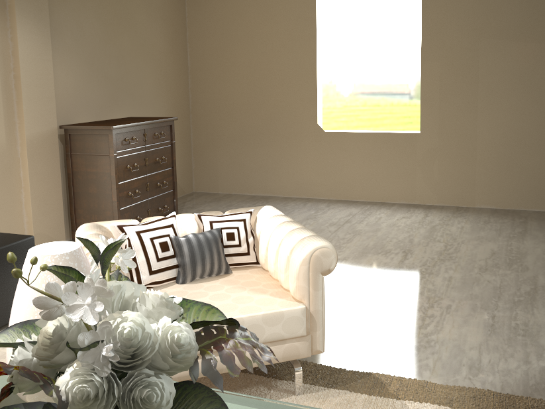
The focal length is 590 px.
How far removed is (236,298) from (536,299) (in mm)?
1653

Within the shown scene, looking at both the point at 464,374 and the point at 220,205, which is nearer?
the point at 464,374

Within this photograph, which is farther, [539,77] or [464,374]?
[539,77]

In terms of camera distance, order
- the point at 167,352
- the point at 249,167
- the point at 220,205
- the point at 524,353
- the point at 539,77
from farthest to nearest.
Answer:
1. the point at 249,167
2. the point at 220,205
3. the point at 539,77
4. the point at 524,353
5. the point at 167,352

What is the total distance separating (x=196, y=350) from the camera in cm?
109

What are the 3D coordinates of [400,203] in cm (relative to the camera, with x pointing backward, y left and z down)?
(-503, -110, -1)

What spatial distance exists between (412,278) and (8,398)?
22.1ft

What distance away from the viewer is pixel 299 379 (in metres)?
2.06

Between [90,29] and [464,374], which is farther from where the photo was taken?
[90,29]

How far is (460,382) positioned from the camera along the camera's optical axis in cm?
216

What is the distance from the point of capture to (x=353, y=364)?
2.30 meters

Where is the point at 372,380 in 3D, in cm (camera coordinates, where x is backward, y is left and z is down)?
(-216, -36, 63)

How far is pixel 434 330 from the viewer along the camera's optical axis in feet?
8.47

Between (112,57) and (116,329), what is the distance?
3773 mm

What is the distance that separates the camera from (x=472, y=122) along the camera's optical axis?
15.4ft

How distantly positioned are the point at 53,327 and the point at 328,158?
432 centimetres

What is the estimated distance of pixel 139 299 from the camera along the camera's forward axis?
3.65ft

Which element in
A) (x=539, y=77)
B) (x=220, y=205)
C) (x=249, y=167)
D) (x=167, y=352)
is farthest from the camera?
(x=249, y=167)

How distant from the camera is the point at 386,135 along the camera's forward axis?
196 inches

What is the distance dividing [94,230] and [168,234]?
276 mm

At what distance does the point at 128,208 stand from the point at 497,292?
238cm

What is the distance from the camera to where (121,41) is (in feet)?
14.8

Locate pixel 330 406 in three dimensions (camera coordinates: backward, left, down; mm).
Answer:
(-1993, -190, 662)
